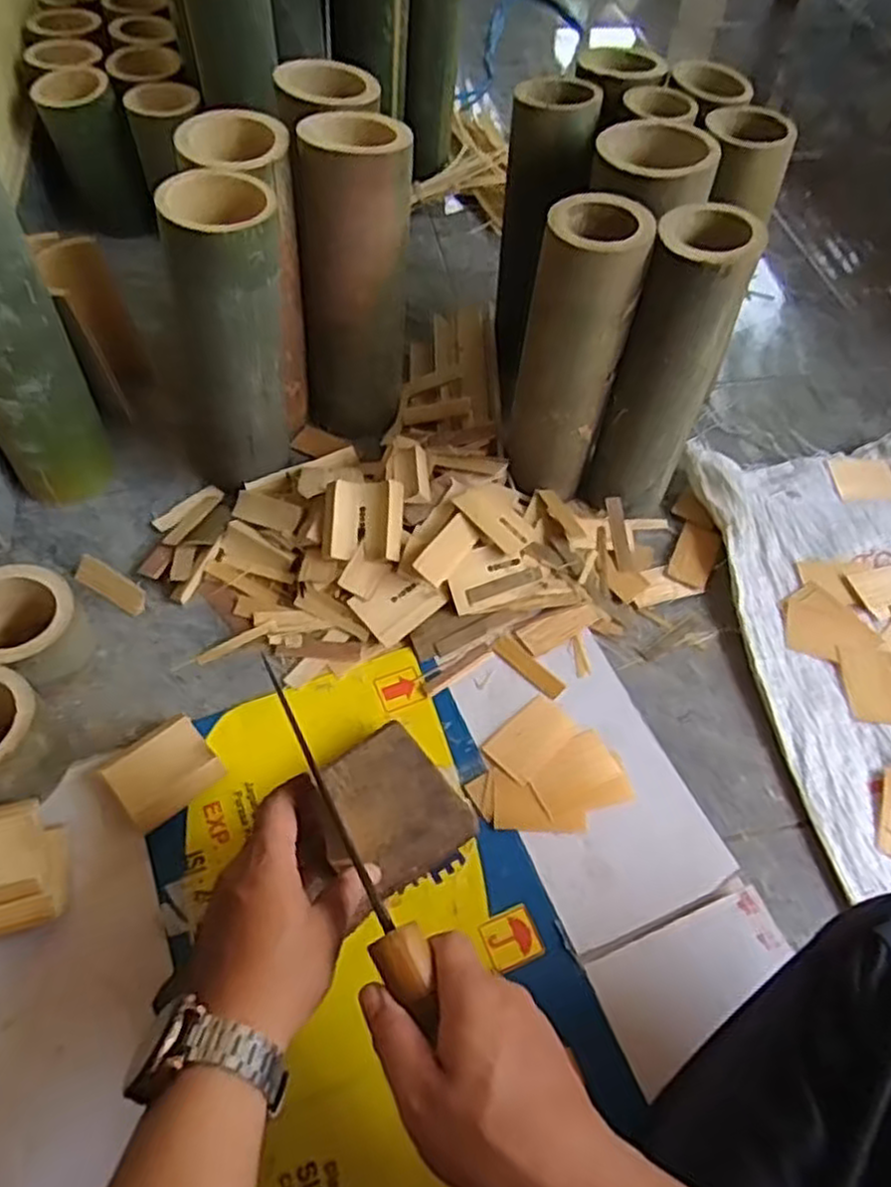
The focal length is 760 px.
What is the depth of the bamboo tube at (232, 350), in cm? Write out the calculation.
Endpoints: (210, 168), (257, 479)
True size ≈ 27.0 cm
Size in pixels = √((257 − 210)² + (479 − 168)²) = 315 px
Distance = focal length × true size ÷ size in pixels = 760 × 27.0 ÷ 315 = 65.1 cm
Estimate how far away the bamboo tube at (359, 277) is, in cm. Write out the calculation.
Endpoints: (351, 112), (351, 440)
True size ≈ 30.3 cm
Size in pixels = 440 − 112 = 328 px
Distance = focal length × true size ÷ size in pixels = 760 × 30.3 ÷ 328 = 70.2 cm
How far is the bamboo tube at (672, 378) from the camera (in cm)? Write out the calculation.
Endpoints: (722, 203), (626, 514)
True size ≈ 29.0 cm
Size in pixels = √((722 − 626)² + (514 − 203)²) = 325 px
Distance = focal length × true size ÷ size in pixels = 760 × 29.0 ÷ 325 = 67.8 cm
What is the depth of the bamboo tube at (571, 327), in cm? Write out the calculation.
Endpoints: (610, 194), (535, 491)
True size ≈ 26.5 cm
Size in pixels = √((610 − 535)² + (491 − 194)²) = 306 px
Distance = focal length × true size ÷ size in pixels = 760 × 26.5 ÷ 306 = 65.8 cm
